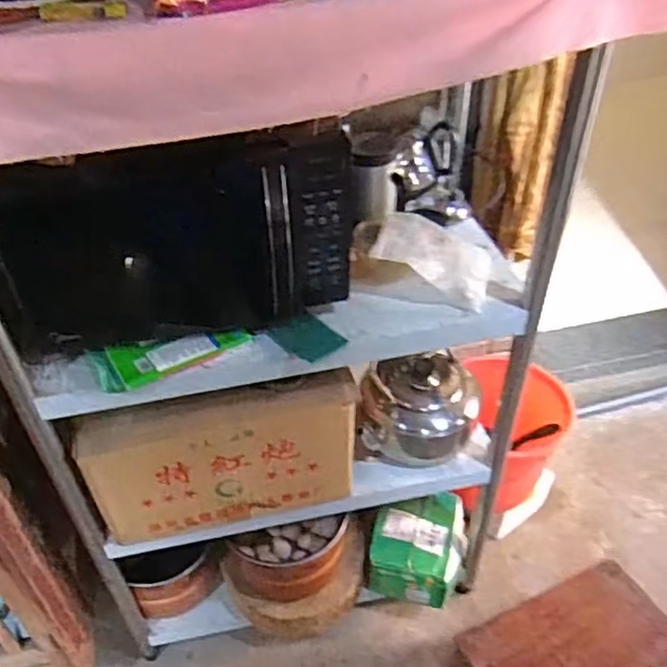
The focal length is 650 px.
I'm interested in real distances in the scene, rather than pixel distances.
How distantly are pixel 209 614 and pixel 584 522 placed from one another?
0.988 m

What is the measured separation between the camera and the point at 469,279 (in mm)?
1041

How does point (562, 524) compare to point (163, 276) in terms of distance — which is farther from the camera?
point (562, 524)

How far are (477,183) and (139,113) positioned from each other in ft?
2.724

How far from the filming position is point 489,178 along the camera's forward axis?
4.295ft

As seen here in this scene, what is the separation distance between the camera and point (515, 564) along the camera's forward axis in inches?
64.07

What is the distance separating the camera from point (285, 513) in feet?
3.877

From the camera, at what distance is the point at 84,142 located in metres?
0.653

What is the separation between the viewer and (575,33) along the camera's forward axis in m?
0.754

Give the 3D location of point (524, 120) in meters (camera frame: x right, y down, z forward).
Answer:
(0.325, -0.362, 1.207)

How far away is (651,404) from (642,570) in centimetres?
59.8

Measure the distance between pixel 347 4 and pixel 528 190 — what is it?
2.196 feet

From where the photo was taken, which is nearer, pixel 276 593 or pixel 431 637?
pixel 276 593

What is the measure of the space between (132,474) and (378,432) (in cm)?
45.9

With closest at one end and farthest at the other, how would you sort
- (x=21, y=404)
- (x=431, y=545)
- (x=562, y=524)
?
(x=21, y=404) < (x=431, y=545) < (x=562, y=524)

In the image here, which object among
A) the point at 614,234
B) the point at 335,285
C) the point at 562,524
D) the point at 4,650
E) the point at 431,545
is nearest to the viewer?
the point at 335,285

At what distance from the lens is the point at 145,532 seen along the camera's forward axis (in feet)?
3.624

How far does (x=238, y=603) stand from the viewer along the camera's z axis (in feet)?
4.606

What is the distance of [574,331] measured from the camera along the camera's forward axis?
6.671 feet

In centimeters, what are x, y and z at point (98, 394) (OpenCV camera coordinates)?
(-33.0, 8.7, 89.0)

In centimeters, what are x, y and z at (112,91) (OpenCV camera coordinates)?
(-21.3, -22.9, 63.8)

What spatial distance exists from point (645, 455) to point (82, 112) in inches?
71.55

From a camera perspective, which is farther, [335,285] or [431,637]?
[431,637]
